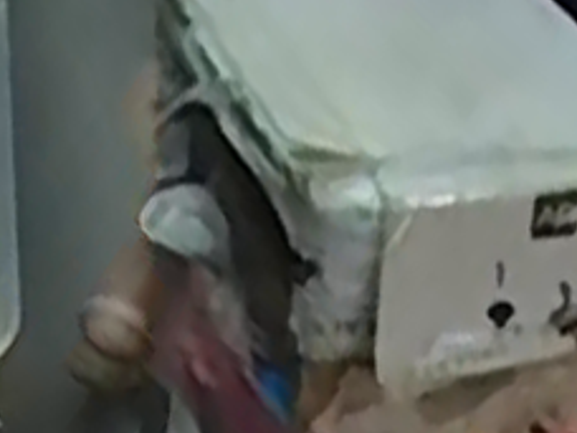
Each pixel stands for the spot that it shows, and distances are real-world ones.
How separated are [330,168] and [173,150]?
0.338 metres

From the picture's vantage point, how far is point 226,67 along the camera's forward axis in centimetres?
112.3

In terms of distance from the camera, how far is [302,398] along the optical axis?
107.5 cm

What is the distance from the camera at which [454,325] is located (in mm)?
1078

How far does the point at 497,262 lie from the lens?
40.88 inches

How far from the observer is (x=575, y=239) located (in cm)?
104.8

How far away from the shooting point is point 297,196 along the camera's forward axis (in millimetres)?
1005

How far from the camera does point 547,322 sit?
1070mm

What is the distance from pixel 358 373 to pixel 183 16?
0.301 meters

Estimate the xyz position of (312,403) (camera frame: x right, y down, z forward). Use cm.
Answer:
(1.5, 11.7, 106.5)

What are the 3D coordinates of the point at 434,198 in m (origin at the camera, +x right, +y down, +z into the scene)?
(0.092, -0.011, 1.083)

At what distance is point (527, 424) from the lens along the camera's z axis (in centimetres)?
112.8

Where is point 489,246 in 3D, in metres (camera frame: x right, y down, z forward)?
(0.121, 0.018, 1.037)

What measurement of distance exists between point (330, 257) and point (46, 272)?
30.91 inches

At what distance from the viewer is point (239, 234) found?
1.279 m

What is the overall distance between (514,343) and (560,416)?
8.9 centimetres
